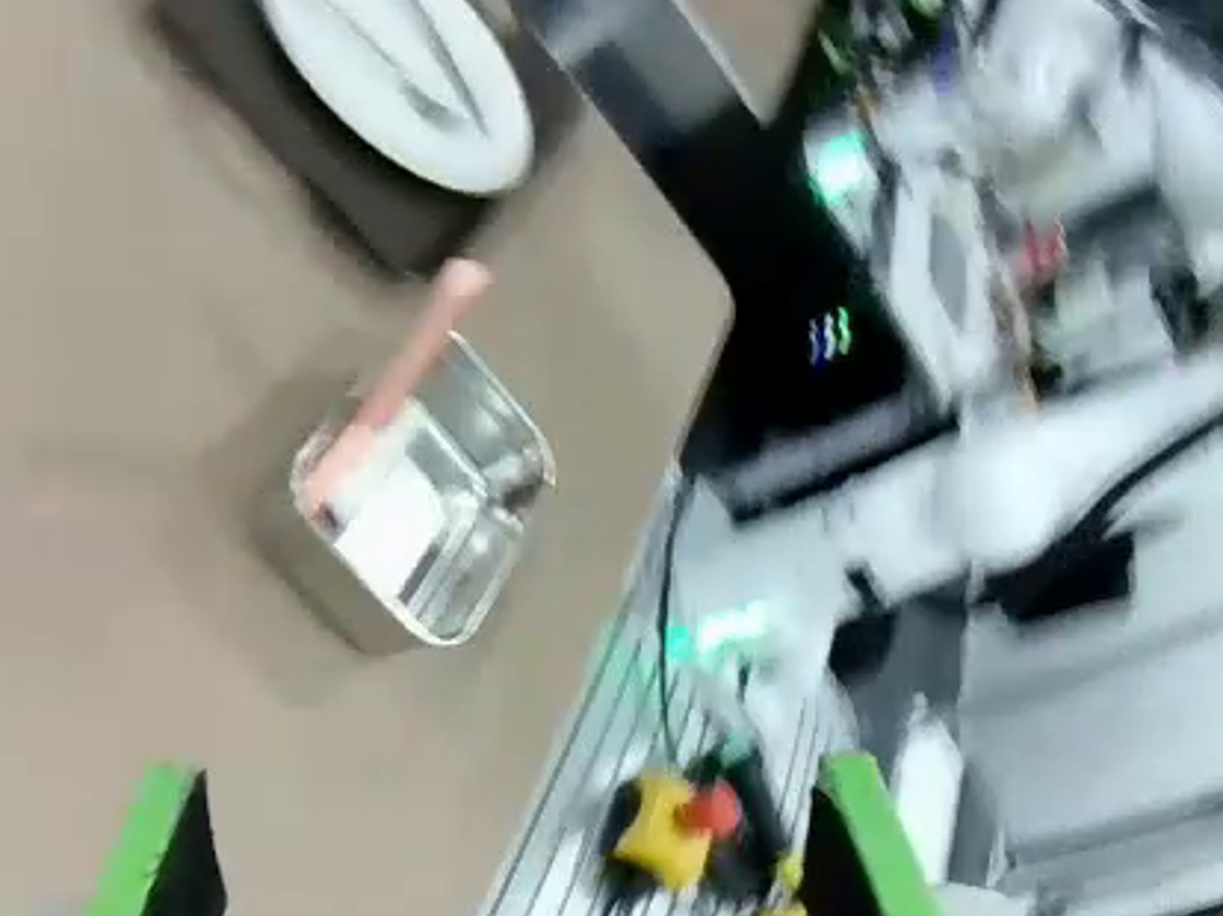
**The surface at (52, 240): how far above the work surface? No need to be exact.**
0 mm

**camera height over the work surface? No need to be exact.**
432 mm

